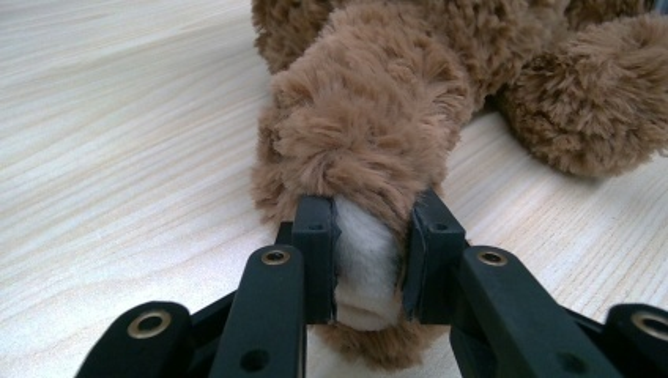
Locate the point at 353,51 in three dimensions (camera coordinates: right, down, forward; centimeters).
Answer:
(0.6, -4.4, 10.8)

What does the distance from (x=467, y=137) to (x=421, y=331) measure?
11.8 centimetres

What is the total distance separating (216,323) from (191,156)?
4.51 inches

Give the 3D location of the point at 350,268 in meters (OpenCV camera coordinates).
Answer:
(0.004, 0.020, 0.085)

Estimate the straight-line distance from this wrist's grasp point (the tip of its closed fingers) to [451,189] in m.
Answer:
0.060

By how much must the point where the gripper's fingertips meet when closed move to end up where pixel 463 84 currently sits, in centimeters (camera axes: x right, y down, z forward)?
(4.1, -4.8, 1.8)

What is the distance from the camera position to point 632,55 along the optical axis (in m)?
0.144

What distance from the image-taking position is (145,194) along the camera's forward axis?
0.147 metres

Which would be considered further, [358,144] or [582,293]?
[582,293]

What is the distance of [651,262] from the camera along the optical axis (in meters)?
0.133

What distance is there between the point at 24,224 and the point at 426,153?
157 mm

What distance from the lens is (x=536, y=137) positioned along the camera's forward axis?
0.543 feet

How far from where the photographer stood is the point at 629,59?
14.4cm

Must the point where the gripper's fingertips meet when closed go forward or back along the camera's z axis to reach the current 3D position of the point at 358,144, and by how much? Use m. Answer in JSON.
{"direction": "back", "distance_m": 0.020}

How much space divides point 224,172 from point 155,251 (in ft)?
0.148

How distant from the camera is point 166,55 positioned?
8.76 inches

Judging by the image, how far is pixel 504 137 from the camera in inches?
7.02

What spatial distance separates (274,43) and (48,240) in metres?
0.133

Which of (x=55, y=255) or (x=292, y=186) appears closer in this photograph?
(x=292, y=186)

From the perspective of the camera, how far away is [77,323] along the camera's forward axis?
0.112 m

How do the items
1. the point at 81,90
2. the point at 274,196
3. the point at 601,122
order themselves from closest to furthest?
the point at 274,196
the point at 601,122
the point at 81,90

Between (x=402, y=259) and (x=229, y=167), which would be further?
(x=229, y=167)

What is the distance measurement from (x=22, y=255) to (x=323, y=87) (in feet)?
0.423

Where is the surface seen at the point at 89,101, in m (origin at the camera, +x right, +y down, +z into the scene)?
(-0.136, -0.049, 0.189)

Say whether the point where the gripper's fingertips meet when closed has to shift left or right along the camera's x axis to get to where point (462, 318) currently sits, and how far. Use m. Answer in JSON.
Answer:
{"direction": "right", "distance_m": 0.017}

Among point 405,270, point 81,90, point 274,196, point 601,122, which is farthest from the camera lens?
point 81,90

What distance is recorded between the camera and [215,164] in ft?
0.524
